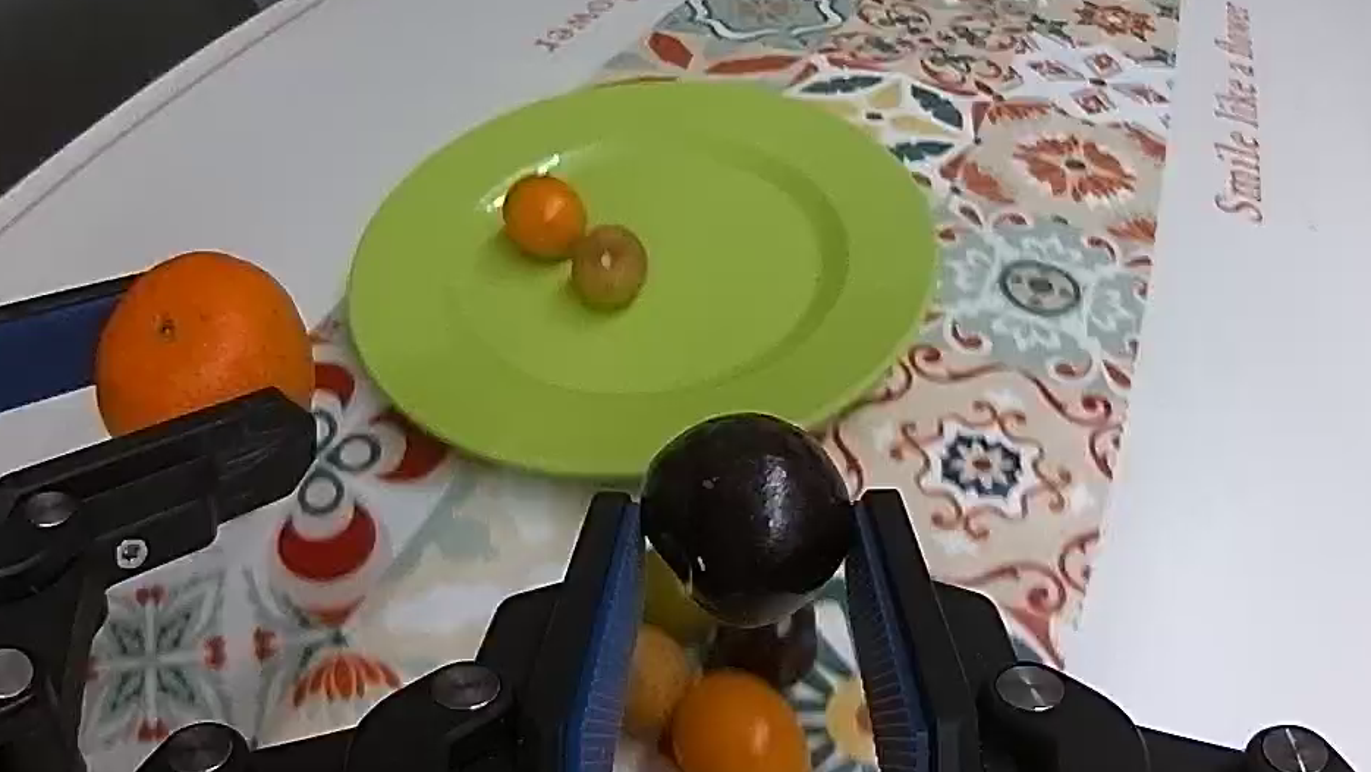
The physical width of the dark round fruit at x=744, y=504 comes out to 2.5 centimeters.
Looking at the dark round fruit at x=744, y=504 and the green plate at x=785, y=232, what sits nearer the lens is the dark round fruit.
In the real scene, the dark round fruit at x=744, y=504 and the oval orange fruit at x=206, y=330 are separated by 8.6 centimeters, point to point.
